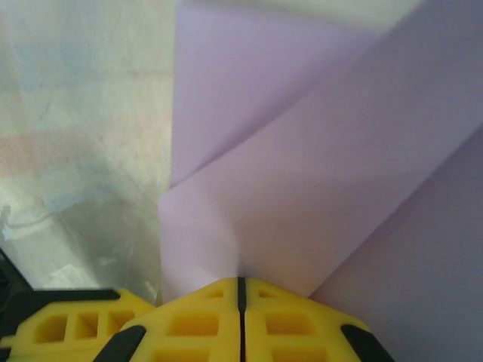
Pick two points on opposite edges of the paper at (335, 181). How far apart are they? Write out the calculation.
True span ≈ 3.2 cm
Edges: (285, 112), (372, 231)
Span in the image = √((372 - 285)² + (231 - 112)²) = 147 px
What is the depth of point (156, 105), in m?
0.093
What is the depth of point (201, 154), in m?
0.087
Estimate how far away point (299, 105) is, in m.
0.063
